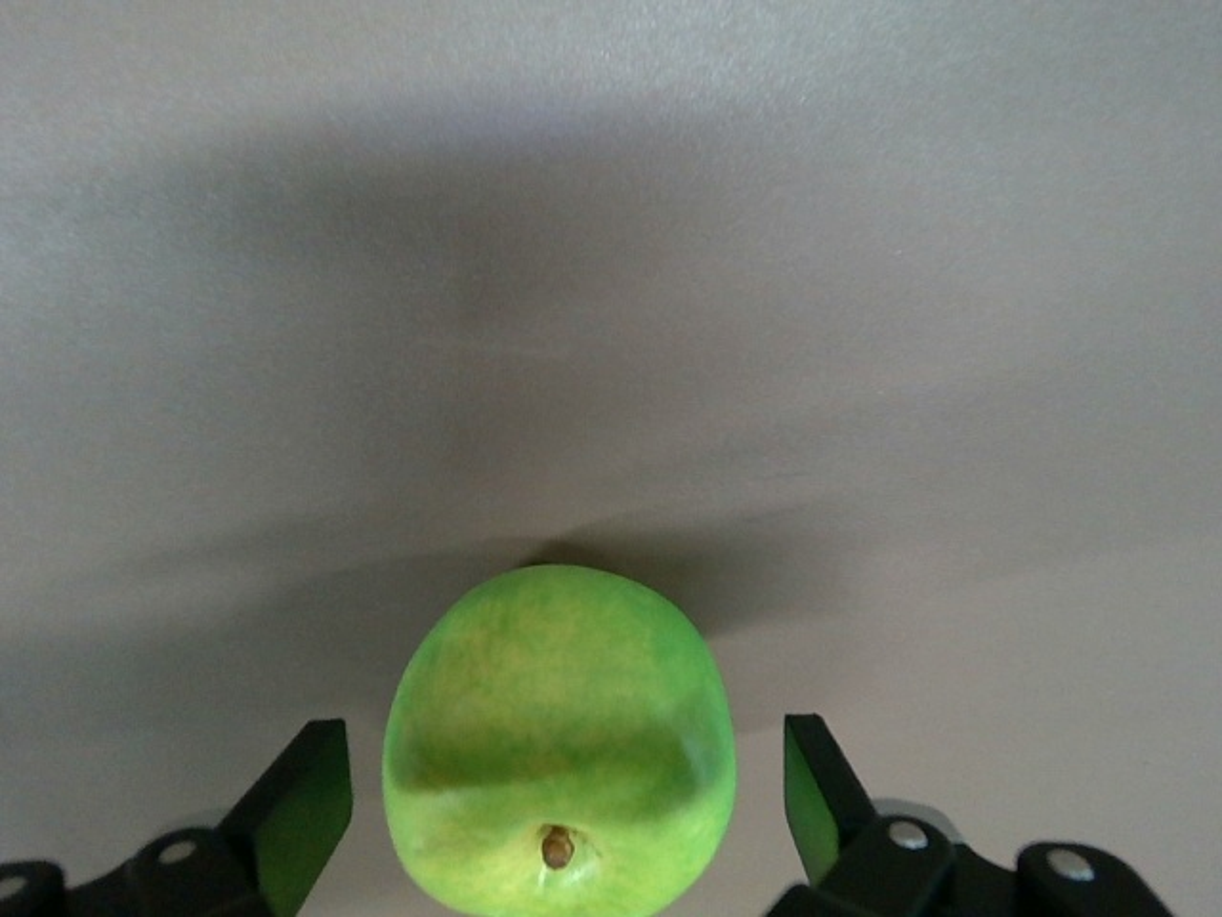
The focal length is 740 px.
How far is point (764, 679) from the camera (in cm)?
22.0
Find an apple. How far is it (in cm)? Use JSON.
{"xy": [558, 759], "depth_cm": 14.6}
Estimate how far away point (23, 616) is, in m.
0.202
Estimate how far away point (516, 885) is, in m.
0.157
